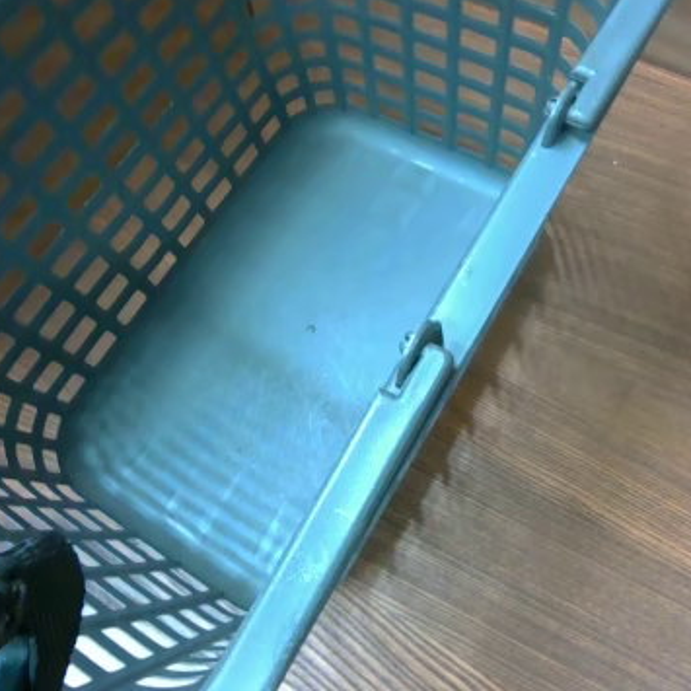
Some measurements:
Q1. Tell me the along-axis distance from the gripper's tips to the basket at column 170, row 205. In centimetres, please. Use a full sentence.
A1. The approach-axis offset between the TCP and the basket at column 170, row 205 is 37.0 centimetres.

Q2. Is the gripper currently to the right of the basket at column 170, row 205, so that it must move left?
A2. yes

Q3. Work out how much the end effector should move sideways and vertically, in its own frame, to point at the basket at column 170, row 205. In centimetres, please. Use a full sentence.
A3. The in-plane displacement from the gripper axis to the basket at column 170, row 205 amounts to 17.0 centimetres to the left and 3.7 centimetres down.

